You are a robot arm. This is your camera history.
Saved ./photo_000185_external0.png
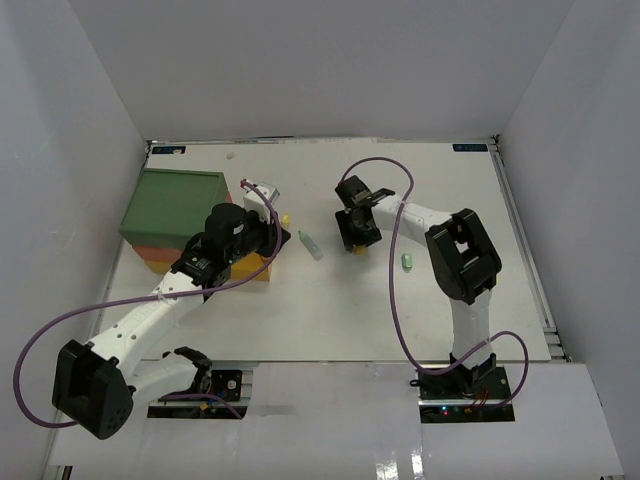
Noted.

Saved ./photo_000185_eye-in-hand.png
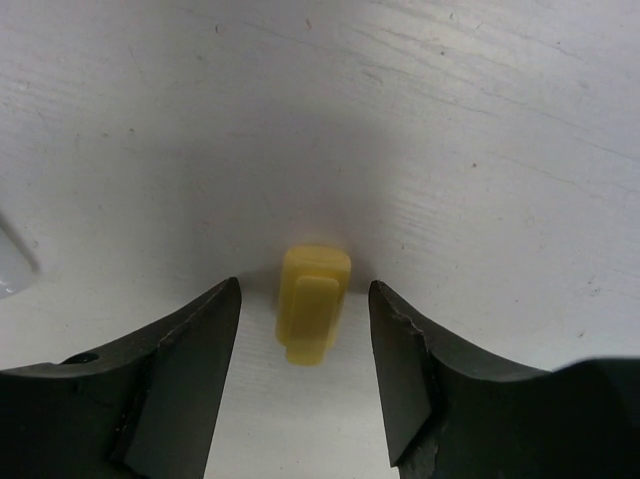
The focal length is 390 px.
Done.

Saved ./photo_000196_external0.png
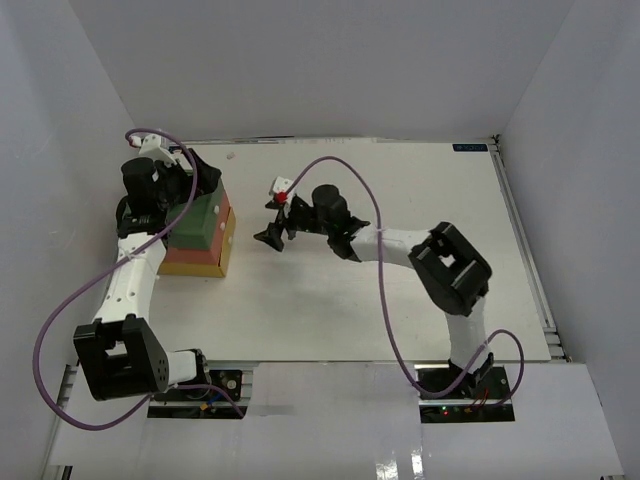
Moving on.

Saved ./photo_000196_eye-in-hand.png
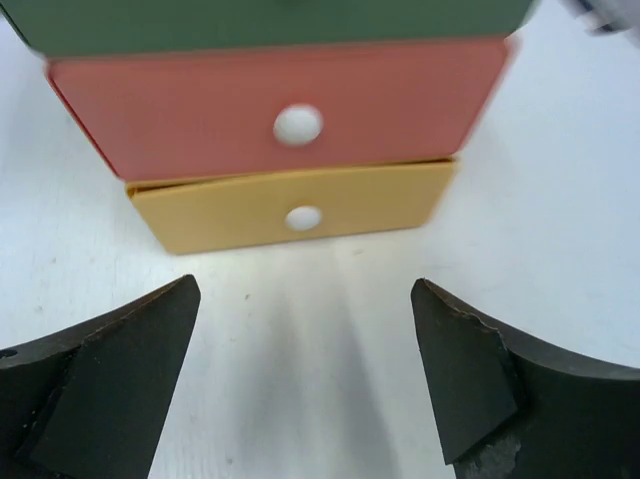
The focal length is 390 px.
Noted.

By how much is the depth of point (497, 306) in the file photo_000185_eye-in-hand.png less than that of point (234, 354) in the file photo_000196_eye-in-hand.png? 8.2 cm
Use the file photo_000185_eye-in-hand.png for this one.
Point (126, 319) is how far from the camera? 15.7 cm
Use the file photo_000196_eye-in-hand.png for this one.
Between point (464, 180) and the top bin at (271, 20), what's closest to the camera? the top bin at (271, 20)
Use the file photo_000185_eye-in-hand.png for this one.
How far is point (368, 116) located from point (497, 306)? 9.5 cm
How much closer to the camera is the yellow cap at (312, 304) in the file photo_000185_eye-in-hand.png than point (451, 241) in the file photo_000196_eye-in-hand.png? 15.2 cm
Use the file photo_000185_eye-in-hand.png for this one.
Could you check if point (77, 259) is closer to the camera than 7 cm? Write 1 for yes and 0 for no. 0
